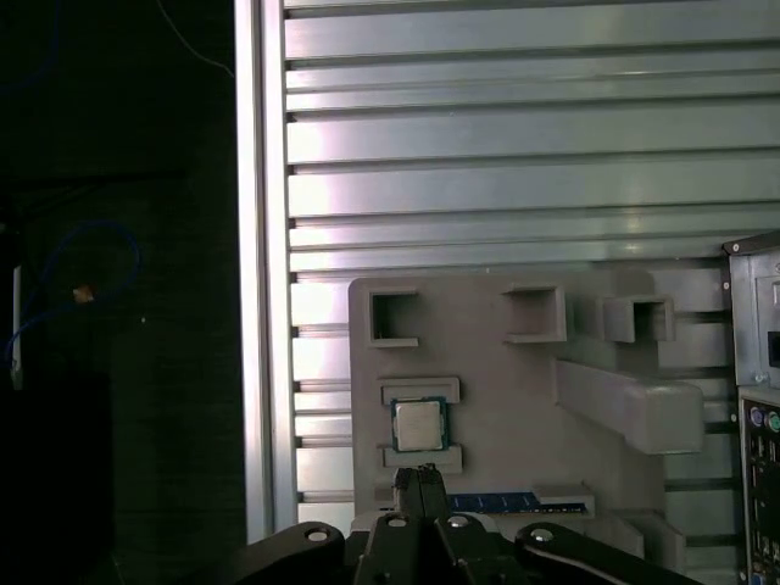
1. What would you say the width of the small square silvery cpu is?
Approximately 3.6 cm.
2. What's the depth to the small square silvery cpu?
Approximately 32.6 cm.
